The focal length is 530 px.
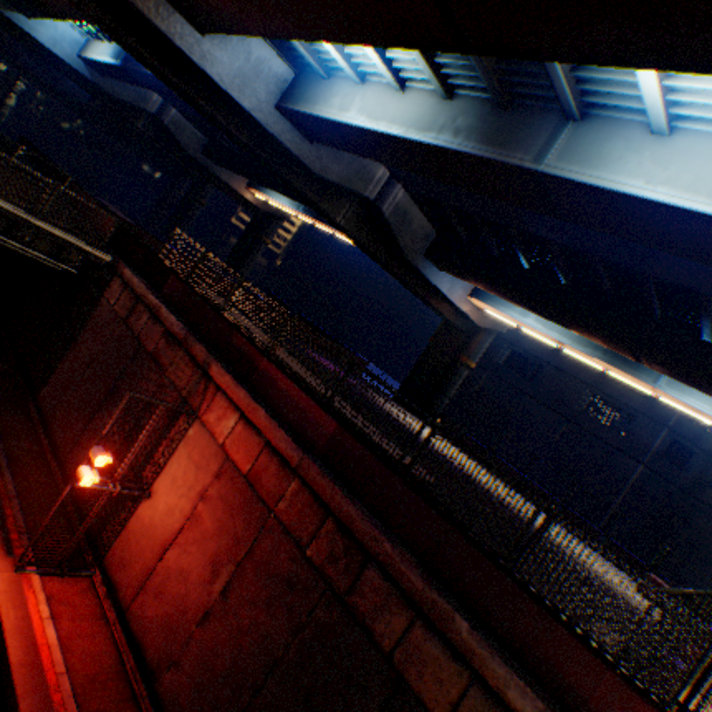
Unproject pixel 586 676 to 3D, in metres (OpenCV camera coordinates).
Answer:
(3.11, 4.31, 7.82)

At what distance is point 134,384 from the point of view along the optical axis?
16.0m

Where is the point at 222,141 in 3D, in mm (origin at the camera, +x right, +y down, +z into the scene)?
(-10553, -16991, 39830)

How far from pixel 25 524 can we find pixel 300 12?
1413 centimetres

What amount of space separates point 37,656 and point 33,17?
3586cm

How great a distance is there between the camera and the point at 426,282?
94.4ft

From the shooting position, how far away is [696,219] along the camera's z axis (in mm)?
9367

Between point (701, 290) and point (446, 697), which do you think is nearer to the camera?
point (446, 697)

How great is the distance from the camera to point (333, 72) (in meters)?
16.3

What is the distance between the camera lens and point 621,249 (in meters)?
17.5

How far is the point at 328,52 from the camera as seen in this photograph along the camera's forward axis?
15.3m

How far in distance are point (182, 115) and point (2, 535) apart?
1451 inches

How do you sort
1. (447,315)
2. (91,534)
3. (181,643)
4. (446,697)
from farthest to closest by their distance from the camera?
(447,315), (91,534), (181,643), (446,697)

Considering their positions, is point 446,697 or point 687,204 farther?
point 687,204

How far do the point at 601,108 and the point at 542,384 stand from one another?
34202 mm

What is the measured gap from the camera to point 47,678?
10.6m

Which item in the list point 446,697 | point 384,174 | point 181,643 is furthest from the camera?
point 384,174

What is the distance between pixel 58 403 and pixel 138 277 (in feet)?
17.4

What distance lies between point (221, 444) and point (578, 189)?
985 centimetres

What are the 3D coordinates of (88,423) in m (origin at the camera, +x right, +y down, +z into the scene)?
(-8.62, 2.07, 16.73)

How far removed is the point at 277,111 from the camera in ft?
58.2

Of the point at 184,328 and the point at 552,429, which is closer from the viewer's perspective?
the point at 184,328

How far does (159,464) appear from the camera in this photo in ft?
46.2
